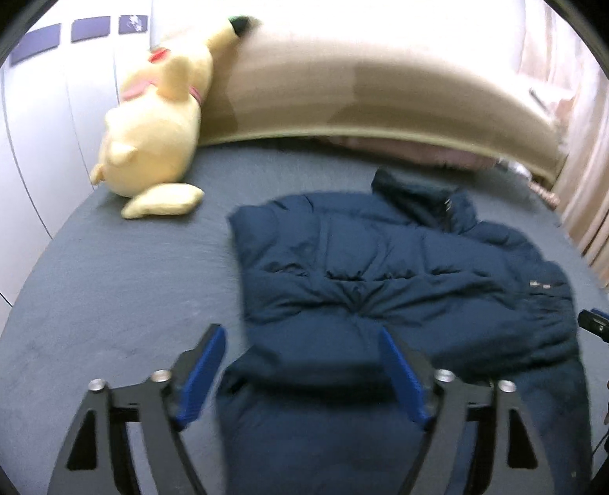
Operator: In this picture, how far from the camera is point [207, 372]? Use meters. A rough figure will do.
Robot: The camera is separated from point [207, 372] by 0.08 m.
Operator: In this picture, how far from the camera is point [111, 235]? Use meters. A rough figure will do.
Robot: The camera is separated from point [111, 235] by 0.26 m.
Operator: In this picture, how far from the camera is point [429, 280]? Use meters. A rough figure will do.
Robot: The camera is separated from point [429, 280] by 0.18 m.
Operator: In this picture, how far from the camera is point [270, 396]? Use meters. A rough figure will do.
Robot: The camera is separated from point [270, 396] by 0.14 m.
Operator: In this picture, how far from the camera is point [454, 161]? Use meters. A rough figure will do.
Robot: The camera is separated from point [454, 161] by 0.55 m.
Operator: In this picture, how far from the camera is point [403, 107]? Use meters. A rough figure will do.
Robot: The camera is separated from point [403, 107] by 0.42 m.
